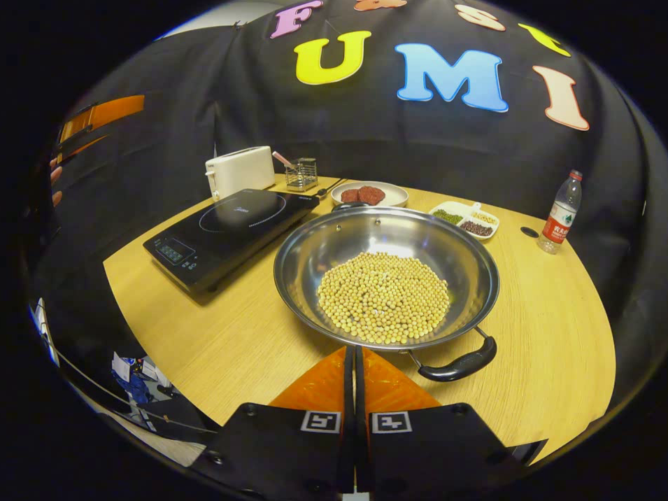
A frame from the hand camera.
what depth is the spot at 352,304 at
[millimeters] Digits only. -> 271
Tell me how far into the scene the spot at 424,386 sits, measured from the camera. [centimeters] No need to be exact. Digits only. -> 17
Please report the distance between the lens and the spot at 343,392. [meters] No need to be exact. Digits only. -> 0.09
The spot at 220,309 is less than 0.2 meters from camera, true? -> No
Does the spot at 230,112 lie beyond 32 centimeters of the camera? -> Yes
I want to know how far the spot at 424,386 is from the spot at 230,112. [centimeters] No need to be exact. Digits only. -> 125
